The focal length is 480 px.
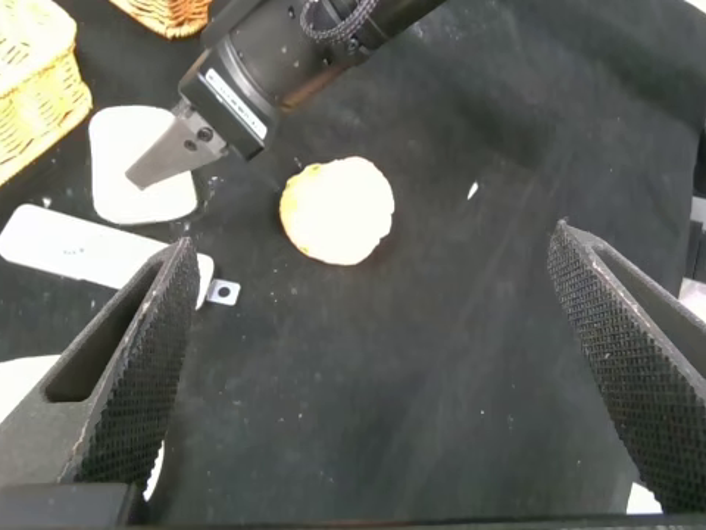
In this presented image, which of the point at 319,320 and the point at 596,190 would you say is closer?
the point at 319,320

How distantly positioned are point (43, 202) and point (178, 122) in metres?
0.142

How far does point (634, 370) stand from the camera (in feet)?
0.294

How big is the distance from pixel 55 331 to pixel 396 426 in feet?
0.713

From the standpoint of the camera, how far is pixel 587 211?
43.2 cm

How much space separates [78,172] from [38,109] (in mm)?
45

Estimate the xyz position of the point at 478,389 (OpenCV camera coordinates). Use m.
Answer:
(0.087, 0.086, 0.334)

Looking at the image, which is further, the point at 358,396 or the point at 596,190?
the point at 596,190

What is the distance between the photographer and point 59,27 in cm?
28.3

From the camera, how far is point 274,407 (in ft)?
0.958

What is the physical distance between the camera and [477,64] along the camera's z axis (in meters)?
0.475

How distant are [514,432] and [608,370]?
0.255 m

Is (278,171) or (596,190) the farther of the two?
(596,190)

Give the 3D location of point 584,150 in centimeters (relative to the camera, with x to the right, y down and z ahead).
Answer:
(22.2, -10.9, 46.2)

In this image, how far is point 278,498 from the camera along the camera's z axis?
0.889 ft

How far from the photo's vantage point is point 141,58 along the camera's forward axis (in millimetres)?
373

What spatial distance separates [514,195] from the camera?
0.417m

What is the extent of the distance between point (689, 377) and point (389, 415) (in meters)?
0.247

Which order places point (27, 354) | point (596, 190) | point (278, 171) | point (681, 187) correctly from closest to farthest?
point (27, 354) → point (278, 171) → point (596, 190) → point (681, 187)

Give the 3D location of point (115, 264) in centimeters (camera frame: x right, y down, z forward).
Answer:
(-14.9, 0.0, 29.1)

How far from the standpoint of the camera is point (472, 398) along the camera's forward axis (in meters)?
0.330

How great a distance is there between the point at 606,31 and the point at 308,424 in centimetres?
54.8

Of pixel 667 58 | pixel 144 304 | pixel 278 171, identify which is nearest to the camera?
pixel 144 304
